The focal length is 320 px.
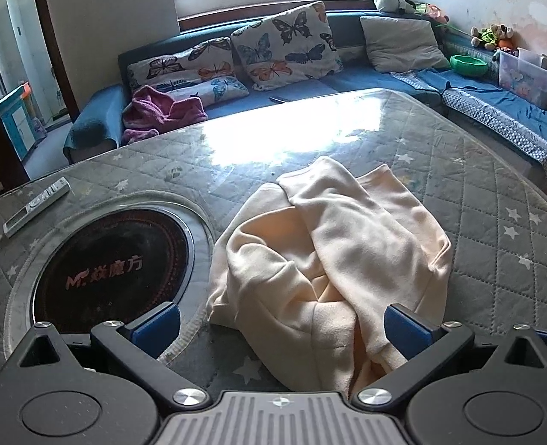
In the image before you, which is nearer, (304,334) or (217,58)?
(304,334)

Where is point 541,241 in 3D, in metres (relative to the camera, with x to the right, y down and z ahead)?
(0.323, 0.021, 0.283)

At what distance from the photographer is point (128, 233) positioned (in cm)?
38.5

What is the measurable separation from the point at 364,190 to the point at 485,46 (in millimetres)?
2126

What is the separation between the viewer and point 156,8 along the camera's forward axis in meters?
1.49

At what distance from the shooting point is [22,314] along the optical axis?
294mm

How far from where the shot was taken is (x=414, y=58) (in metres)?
1.72

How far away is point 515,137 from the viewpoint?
1105mm

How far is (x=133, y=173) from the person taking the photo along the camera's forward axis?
491mm

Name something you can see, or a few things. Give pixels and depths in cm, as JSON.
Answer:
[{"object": "grey quilted table", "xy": [494, 227], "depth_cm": 31.2}, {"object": "cream-coloured garment", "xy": [332, 252], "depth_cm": 26.8}, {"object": "round black cooktop", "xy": [109, 265], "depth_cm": 34.5}, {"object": "remote", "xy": [37, 206], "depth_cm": 44.0}]

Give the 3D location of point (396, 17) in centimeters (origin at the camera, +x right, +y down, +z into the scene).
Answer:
(82.1, -140.0, 172.1)

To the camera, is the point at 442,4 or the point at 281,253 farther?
the point at 442,4

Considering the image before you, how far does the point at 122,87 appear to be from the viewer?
1.51 meters

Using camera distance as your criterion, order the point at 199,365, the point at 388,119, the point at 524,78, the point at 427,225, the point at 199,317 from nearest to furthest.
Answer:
1. the point at 199,365
2. the point at 199,317
3. the point at 427,225
4. the point at 388,119
5. the point at 524,78

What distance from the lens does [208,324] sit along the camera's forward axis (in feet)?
0.89

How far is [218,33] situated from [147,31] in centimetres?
44.0

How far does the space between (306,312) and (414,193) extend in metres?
0.24

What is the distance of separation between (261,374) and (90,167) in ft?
1.68
